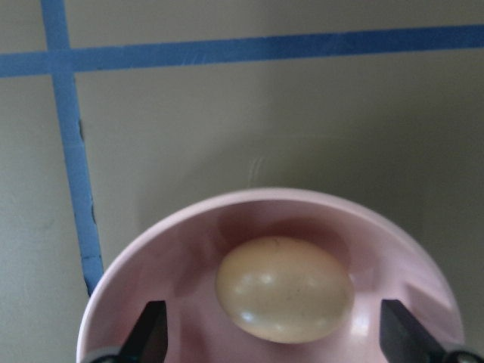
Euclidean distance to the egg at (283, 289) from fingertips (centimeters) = 2.8
